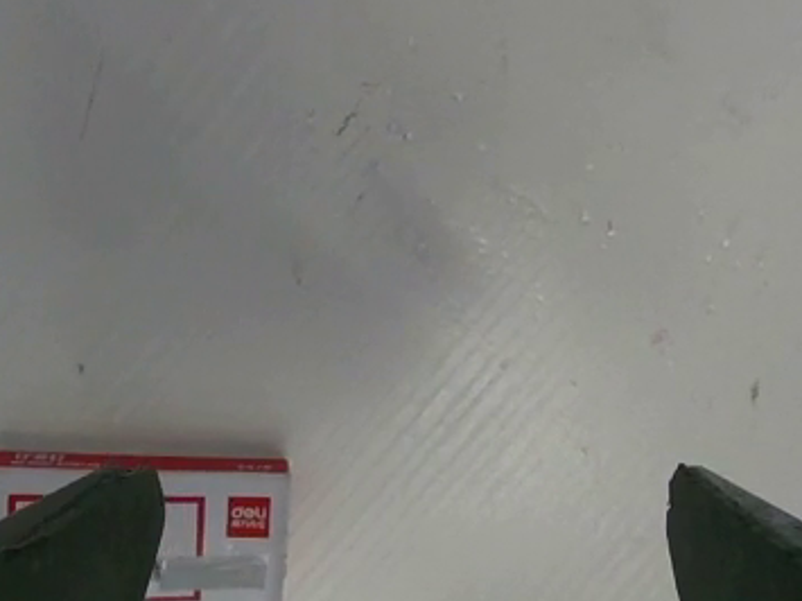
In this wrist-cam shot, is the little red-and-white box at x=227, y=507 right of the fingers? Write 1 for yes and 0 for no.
0
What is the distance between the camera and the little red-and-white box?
Around 0.209 m
